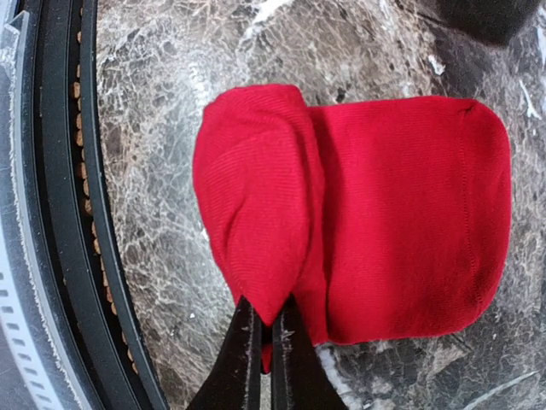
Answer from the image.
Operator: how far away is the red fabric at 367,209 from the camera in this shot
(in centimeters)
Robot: ~8.8 cm
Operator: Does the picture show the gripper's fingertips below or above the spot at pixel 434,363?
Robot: above
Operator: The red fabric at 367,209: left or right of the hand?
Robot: right
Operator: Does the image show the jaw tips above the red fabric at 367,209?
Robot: no
